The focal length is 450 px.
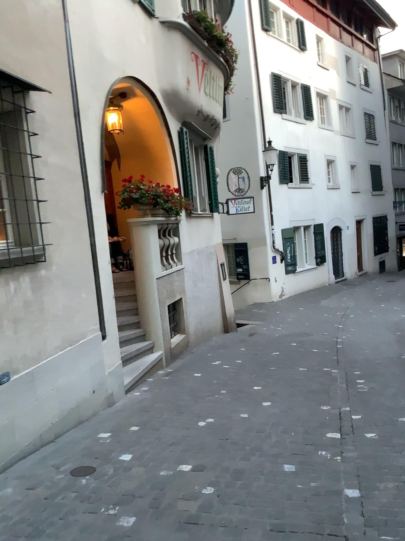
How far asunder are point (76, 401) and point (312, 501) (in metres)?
2.45

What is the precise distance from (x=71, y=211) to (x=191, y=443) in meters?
2.47

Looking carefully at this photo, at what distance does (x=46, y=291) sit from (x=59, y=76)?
207 cm

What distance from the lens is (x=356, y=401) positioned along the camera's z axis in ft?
15.3

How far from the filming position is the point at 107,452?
3533 millimetres

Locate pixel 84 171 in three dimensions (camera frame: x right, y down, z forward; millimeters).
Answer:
(-1249, -994, 4793)

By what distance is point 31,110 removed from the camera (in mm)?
3910

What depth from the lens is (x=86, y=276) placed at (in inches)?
186

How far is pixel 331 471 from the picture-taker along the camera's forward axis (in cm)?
311

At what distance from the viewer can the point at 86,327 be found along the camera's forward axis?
4.62 m

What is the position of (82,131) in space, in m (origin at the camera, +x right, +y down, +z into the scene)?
(-1.26, -1.41, 4.74)

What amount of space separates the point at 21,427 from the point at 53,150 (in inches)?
95.5

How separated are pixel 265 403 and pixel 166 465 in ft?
5.61

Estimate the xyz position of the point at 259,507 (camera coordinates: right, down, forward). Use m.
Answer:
(0.34, 1.44, 2.67)

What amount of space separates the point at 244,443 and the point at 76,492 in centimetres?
137

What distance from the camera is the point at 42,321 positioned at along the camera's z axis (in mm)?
3836

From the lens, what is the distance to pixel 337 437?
373cm

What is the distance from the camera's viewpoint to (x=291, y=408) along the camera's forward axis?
15.0ft
